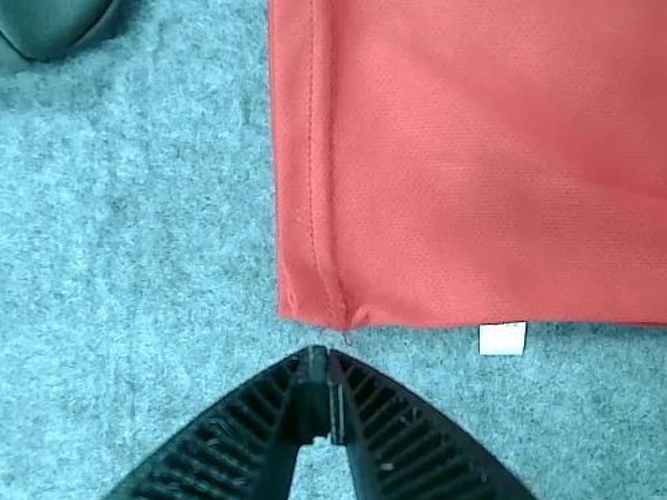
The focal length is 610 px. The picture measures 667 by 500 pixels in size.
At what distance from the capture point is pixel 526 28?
0.637ft

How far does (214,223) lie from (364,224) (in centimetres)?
5.0

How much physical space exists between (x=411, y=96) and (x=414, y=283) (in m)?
0.060

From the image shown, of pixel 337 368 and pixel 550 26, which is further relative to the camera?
pixel 550 26

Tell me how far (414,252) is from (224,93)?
0.081m

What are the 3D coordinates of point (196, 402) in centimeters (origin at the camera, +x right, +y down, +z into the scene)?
(-4.7, 5.2, 21.1)

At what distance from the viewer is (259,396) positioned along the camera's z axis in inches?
4.46

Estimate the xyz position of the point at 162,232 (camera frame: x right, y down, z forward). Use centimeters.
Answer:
(-5.7, -0.6, 20.7)

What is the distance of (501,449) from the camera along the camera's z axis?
205mm

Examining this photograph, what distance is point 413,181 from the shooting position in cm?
19.7

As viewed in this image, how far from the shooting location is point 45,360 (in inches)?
8.41

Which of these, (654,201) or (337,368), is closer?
(337,368)

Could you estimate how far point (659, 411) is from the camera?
20.2cm

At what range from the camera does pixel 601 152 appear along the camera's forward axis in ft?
0.626

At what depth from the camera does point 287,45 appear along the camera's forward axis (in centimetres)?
19.4

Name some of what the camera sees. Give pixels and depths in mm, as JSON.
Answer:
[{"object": "small white tag", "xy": [503, 338], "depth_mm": 202}]

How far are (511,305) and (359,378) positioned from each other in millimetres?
84

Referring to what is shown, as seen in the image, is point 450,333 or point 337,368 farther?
point 450,333
